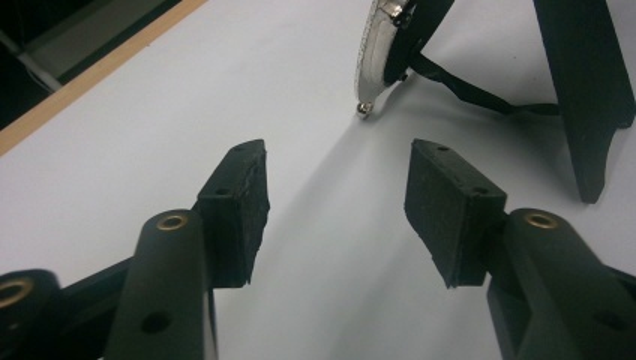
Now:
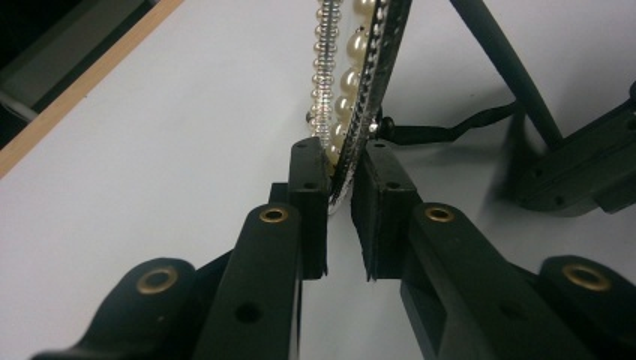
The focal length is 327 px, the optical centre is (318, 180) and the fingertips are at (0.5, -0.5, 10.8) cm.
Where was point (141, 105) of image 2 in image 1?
[203, 55]
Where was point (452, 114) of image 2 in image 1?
[515, 92]
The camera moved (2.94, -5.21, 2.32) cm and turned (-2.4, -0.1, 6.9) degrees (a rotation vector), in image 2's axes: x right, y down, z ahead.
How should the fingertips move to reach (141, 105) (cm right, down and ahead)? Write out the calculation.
In image 1: (203, 55)
Lens distortion: small
Without the rotation = (203, 55) rotated by (2.4, 0.1, -6.9) degrees = (187, 54)
Disparity in y = 54 - 105 = -51 px
Pixels from centre = 54 - 180 = -126 px
Depth = (focal length * move down - pixels from centre * move ahead) / disparity = (327 * (-5.21) - (-126) * 2.32) / (-51) = (-1703.67 - (-292.32)) / (-51) = -1411.35 / (-51) = 27.7 cm
Right of the camera = (x - centre x) * depth / focal length = (141 - 318) * 27.7 / 327 = -15.0 cm
Down from the camera = (y - centre y) * depth / focal length = (105 - 180) * 27.7 / 327 = -6.4 cm
From the fingertips = (right, down, depth) - fingertips = (-15.0, -6.4, 27.7) - (0.5, -0.5, 10.8) = (-15.5, -5.9, 16.9) cm
Between the fingers? no
